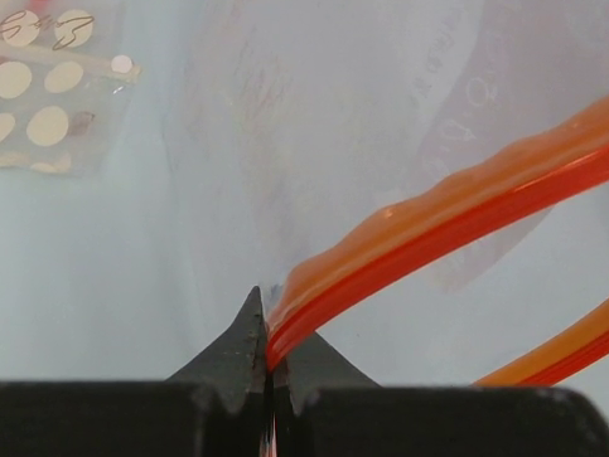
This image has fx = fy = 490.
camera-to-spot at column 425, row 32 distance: 36 centimetres.
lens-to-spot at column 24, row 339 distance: 32 centimetres.
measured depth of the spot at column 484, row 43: 36 centimetres.
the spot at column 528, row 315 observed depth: 31 centimetres.
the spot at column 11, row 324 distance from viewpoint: 32 centimetres.
